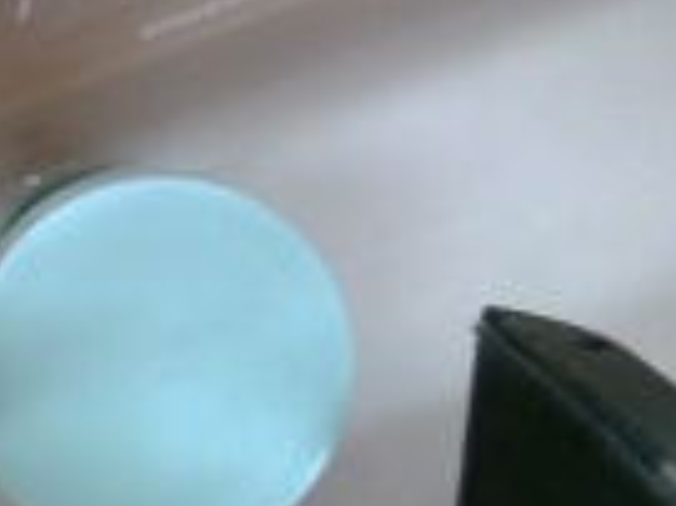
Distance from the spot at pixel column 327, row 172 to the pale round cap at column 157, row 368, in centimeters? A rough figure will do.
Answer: 7 cm.
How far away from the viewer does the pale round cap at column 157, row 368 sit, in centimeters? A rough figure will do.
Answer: 11 cm.
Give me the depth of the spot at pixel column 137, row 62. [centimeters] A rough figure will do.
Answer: 16 cm.
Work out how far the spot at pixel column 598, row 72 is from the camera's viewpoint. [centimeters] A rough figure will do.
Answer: 18 cm.
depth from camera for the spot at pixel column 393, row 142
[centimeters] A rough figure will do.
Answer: 17 cm.
